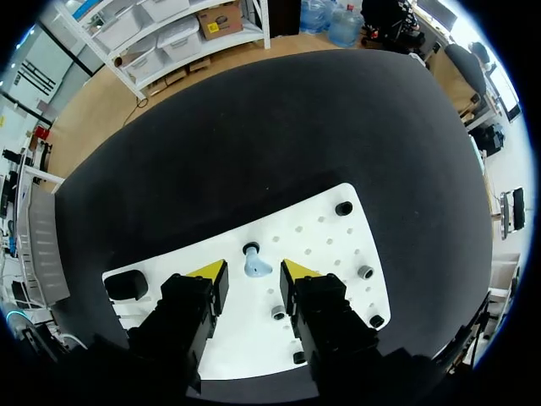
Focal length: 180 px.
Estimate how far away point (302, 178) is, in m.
0.152
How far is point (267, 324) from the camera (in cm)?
12.5
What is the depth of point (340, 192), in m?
0.139
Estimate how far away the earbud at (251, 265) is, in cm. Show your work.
Physical span: about 1.3 cm
Opposite edges: (244, 271), (260, 258)
Span in the image = sqrt((260 - 244)^2 + (271 - 258)^2) = 21 px
Depth = focal length * physical span / span in the image = 180 * 1.3 / 21 = 11.1 cm
